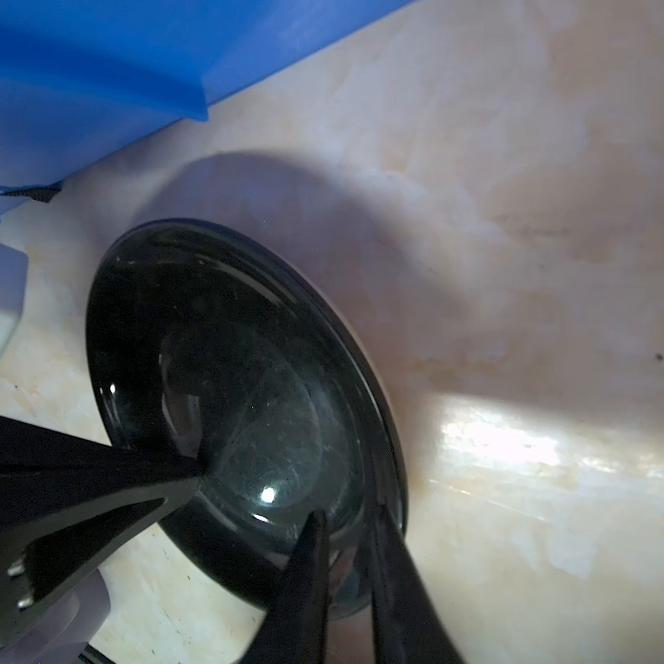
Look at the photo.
Which way and how far, horizontally and vertically, to line the fingers up with the black plate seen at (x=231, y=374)? Roughly is fine.
left 4 centimeters / up 0 centimeters

Along the tool's pointing axis, how far past the tip is the black plate? Roughly is fine.
6 centimeters

